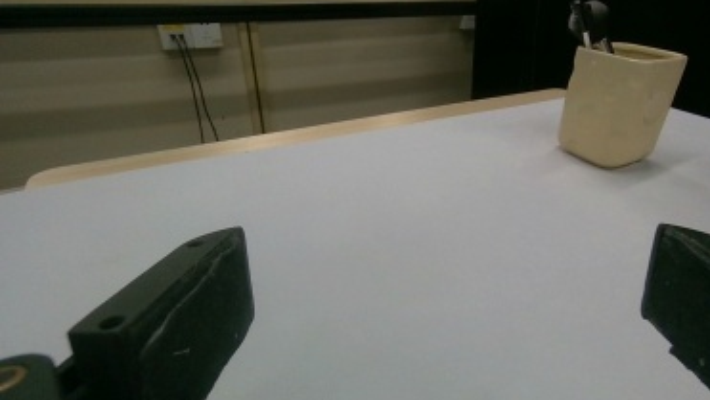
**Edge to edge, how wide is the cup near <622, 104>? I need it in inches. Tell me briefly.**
In reality, the cup near <622, 104> is 4 in wide.

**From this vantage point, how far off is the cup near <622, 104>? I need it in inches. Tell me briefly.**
Relative to the camera, the cup near <622, 104> sits at a depth of 15 in.

